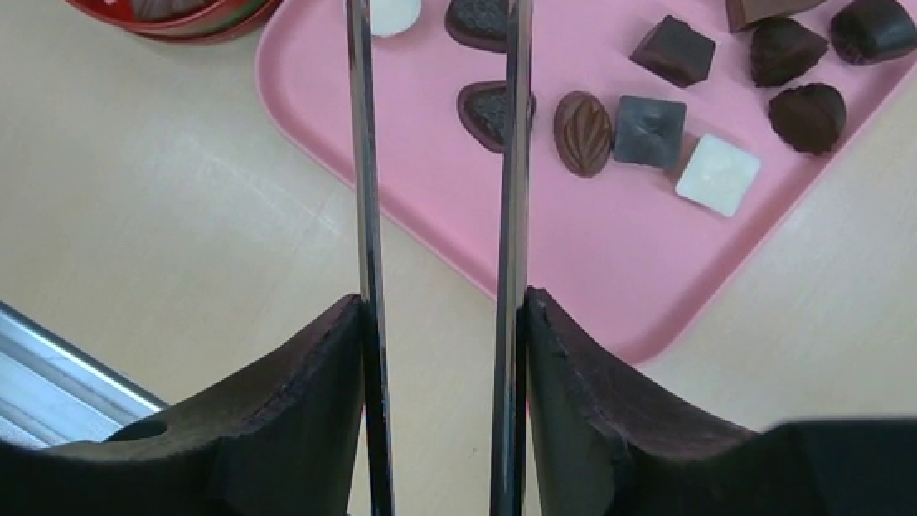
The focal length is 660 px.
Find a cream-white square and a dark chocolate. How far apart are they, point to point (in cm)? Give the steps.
Cream-white square: pixel (718, 176), depth: about 26.3 cm
Dark chocolate: pixel (873, 30), depth: about 24.5 cm
Gap across the image: about 7.5 cm
Depth gap = 26.3 - 24.5 = 1.8 cm
Total distance = sqrt(gap across the image^2 + depth gap^2) = sqrt(7.5^2 + 1.8^2) = 7.7 cm
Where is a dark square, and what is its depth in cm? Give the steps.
Position in the image: (649, 138)
Edges: (615, 127), (682, 137)
Span in pixels = sqrt((682 - 615)^2 + (137 - 127)^2) = 68 px
Real span: about 2.7 cm
Distance from the camera = focal length * real span / span in pixels = 660 * 2.7 / 68 = 26.2 cm
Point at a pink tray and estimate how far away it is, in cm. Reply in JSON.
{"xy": [634, 258], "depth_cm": 28.6}
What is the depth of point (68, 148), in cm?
29.3
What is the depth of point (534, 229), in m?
0.286
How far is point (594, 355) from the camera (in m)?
0.102
